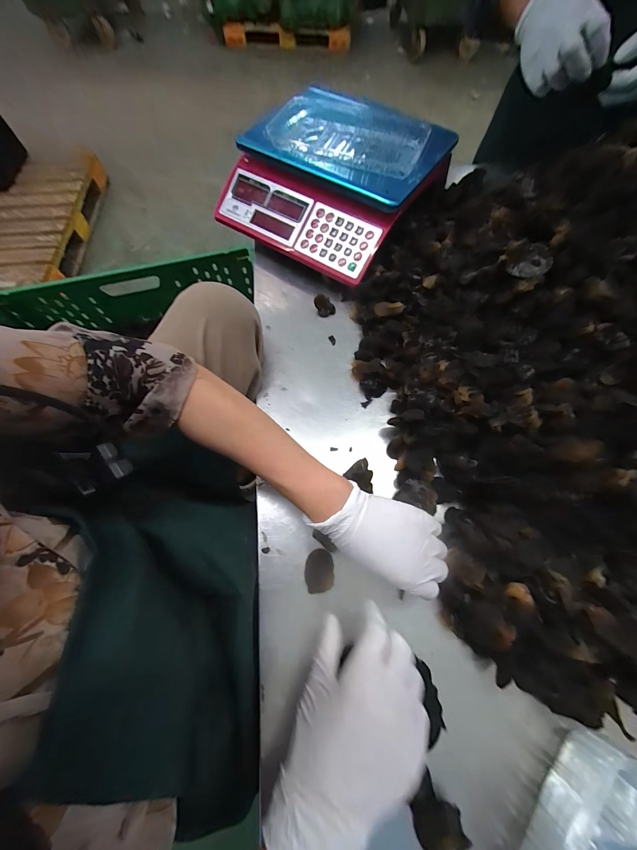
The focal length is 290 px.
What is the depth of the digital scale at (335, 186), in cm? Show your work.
Edge pixels: (242, 132), (404, 210)
Actual size: about 29.7 cm
Size in the image = sqrt((404 - 242)^2 + (210 - 132)^2) = 180 px
Distance = focal length * actual size / size in the image = 290 * 29.7 / 180 = 47.9 cm
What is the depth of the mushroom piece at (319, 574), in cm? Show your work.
Edge pixels: (319, 548), (319, 594)
Actual size: about 5.1 cm
Size in the image = 594 - 548 = 46 px
Distance = focal length * actual size / size in the image = 290 * 5.1 / 46 = 32.2 cm
